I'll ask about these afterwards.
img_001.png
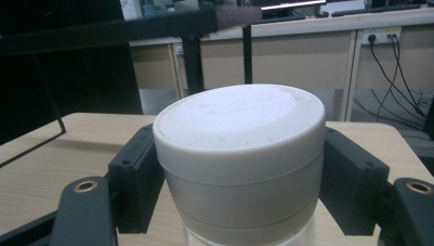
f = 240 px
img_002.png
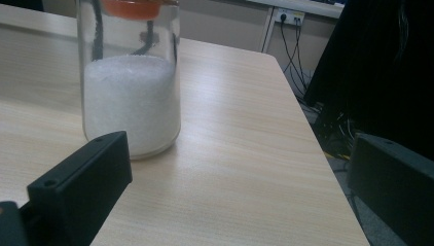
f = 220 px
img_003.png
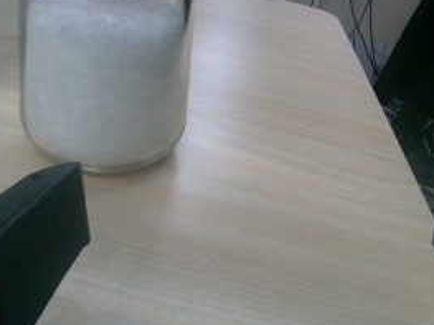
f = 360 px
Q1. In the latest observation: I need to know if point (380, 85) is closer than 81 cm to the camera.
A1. no

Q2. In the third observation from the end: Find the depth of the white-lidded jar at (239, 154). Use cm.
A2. Close to 6.1 cm.

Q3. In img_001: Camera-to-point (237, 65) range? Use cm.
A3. Maybe 174.0 cm.

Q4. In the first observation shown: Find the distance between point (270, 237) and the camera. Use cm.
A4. 7.2 cm.

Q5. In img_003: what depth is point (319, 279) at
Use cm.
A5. I'd estimate 16.3 cm.

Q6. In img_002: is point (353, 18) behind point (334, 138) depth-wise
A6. no

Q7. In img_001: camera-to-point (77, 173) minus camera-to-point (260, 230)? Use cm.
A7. The gap is 31.4 cm.

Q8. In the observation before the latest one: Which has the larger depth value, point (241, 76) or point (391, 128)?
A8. Point (391, 128).

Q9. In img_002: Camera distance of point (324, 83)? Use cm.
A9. It's about 132.9 cm away.

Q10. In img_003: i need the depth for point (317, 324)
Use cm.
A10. It's about 14.8 cm away.

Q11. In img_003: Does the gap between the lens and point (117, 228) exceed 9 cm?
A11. yes

